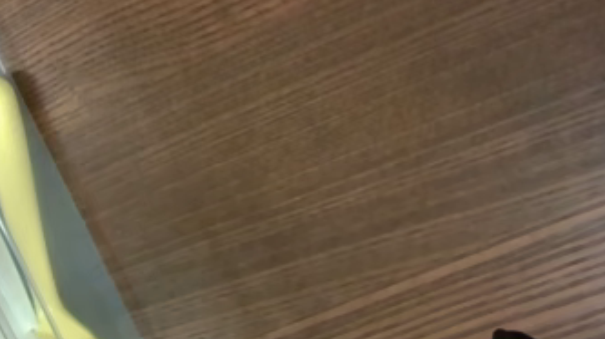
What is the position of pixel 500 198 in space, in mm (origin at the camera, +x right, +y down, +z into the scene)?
(75, 11, 247)

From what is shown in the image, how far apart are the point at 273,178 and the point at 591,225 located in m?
0.12

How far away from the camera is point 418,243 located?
0.25 m

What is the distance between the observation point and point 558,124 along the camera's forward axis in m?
0.24

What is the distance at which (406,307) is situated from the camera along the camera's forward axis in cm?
25.6

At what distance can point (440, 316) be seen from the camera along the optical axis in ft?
0.84

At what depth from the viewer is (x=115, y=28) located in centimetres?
23.6

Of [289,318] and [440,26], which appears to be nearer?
[440,26]

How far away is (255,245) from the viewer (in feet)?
0.83

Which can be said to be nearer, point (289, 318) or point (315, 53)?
point (315, 53)

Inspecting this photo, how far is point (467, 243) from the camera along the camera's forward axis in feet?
0.82

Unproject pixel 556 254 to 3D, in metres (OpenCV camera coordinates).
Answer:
(0.096, 0.033, 0.250)

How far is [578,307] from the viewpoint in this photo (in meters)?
0.25

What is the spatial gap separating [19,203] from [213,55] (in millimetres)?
104

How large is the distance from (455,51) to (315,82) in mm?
54

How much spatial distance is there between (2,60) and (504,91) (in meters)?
0.21

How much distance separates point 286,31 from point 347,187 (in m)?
0.07

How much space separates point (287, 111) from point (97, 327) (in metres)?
0.12

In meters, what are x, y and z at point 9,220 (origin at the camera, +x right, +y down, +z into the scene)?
(-0.124, 0.022, 0.235)

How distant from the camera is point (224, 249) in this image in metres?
0.25
